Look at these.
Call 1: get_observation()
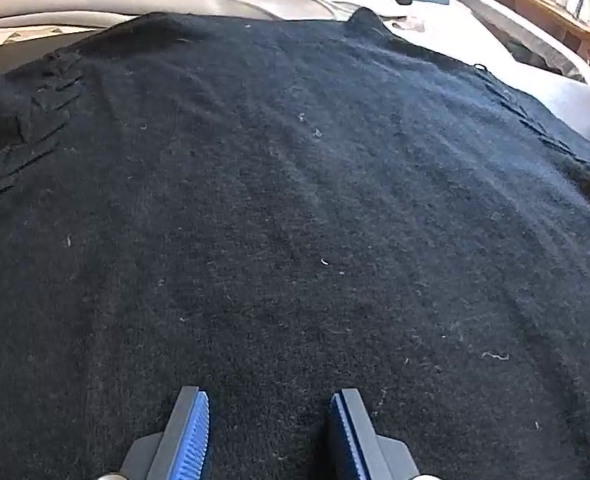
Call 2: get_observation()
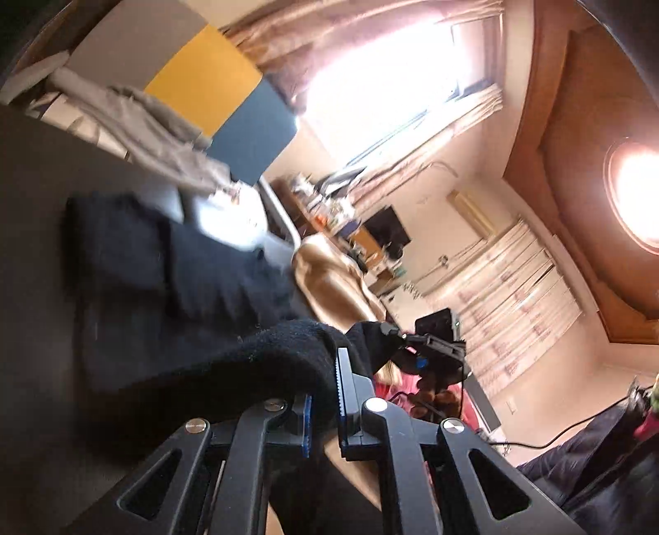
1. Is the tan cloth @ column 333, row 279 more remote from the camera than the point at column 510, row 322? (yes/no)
no
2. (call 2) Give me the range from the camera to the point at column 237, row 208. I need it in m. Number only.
0.917
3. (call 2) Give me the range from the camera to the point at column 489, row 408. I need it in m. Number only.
2.350
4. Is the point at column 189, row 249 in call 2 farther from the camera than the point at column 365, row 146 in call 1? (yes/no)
yes
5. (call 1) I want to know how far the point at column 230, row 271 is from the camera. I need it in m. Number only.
0.148
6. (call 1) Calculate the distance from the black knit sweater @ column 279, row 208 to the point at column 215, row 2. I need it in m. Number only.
0.561
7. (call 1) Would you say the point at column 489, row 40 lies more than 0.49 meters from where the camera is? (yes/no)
yes
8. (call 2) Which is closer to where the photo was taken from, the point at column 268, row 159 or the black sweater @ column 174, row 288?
black sweater @ column 174, row 288
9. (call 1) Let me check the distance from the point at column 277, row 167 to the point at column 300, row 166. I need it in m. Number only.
0.011
